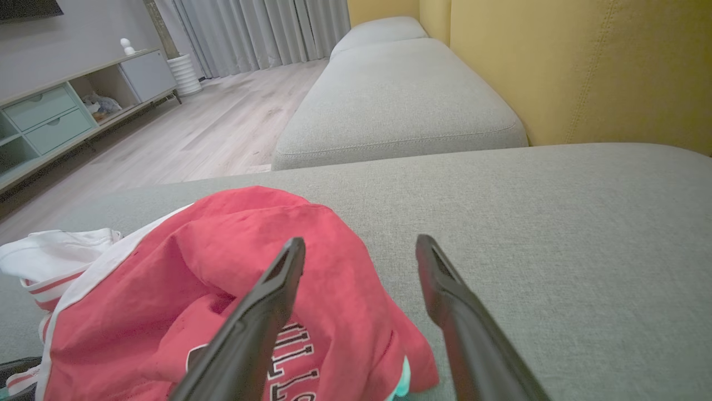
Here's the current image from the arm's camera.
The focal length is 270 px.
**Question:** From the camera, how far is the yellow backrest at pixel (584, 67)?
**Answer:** About 42.4 cm.

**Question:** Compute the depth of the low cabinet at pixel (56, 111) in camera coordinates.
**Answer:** It's 163.6 cm away.

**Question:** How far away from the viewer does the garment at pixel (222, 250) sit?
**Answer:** The garment at pixel (222, 250) sits about 15.4 cm away.

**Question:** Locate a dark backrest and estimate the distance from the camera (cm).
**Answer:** I can't answer that: there isn't a dark backrest in the photo.

